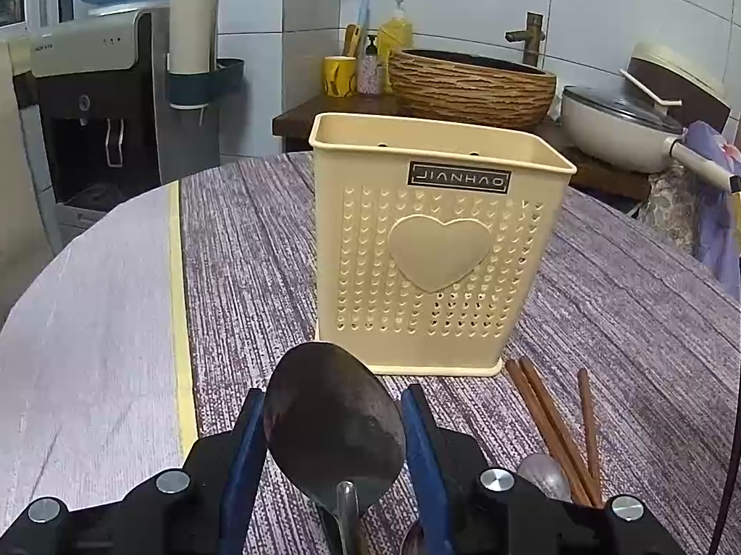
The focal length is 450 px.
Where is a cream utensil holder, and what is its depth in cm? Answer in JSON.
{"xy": [435, 218], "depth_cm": 22.2}
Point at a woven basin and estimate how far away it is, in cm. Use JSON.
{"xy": [451, 87], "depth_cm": 76.2}
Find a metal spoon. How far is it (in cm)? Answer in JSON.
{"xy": [335, 433], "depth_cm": 10.6}
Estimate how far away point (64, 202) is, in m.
0.865
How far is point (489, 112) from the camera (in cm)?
77.3
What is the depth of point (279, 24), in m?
0.808
